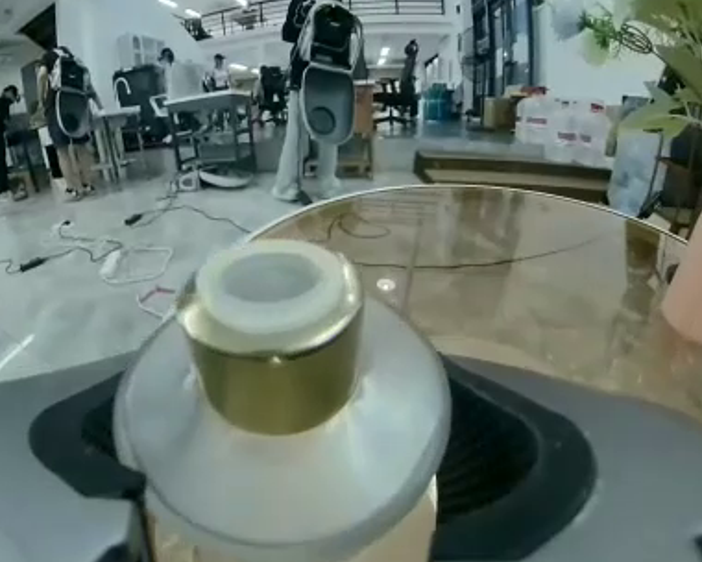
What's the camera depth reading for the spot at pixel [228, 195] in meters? 1.79 m.
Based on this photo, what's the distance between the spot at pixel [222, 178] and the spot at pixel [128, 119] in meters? 1.40 m.
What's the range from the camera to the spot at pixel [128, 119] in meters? 1.83 m.
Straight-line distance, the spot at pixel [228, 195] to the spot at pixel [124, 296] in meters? 1.22 m.
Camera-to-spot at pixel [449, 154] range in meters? 2.10 m.
